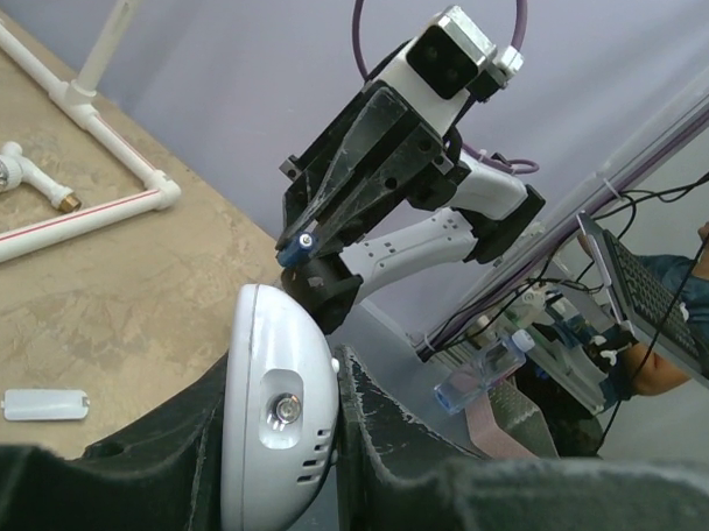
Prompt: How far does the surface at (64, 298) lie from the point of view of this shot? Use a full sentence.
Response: The estimated depth of the surface at (64, 298) from the camera is 18.6 inches.

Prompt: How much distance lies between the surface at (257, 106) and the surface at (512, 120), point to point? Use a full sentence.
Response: The real-world distance between the surface at (257, 106) and the surface at (512, 120) is approximately 16.4 inches.

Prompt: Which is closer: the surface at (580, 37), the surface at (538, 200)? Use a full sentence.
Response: In the depth comparison of the surface at (580, 37) and the surface at (538, 200), the closer one is the surface at (538, 200).

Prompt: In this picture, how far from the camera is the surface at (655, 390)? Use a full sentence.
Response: From the lens, the surface at (655, 390) is about 58.1 inches away.

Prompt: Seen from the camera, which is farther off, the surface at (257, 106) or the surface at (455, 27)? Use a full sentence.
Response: From the camera's viewpoint, the farther of the surface at (257, 106) and the surface at (455, 27) is the surface at (257, 106).

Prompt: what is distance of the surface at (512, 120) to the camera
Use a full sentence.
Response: From the viewpoint of this photo, the surface at (512, 120) is 32.0 inches away.

